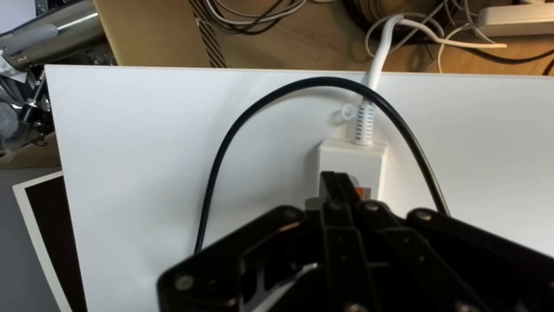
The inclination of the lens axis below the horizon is 65 degrees.
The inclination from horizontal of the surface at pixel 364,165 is 12 degrees.
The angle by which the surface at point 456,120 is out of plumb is 90 degrees.
